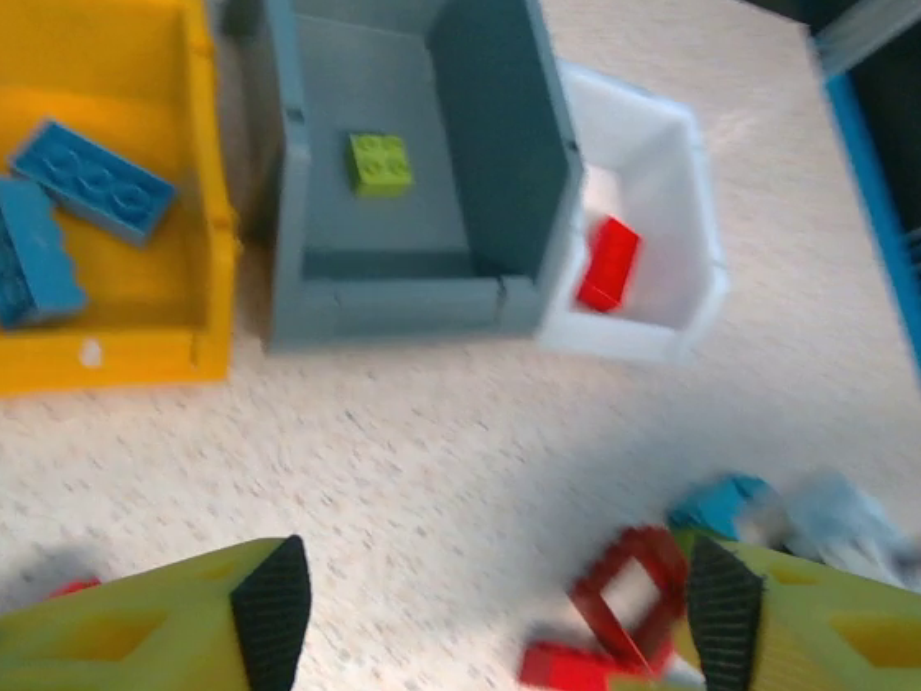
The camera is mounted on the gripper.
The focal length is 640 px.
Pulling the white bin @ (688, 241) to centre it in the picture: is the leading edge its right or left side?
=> Left.
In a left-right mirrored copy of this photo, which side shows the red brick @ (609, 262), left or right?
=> Left.
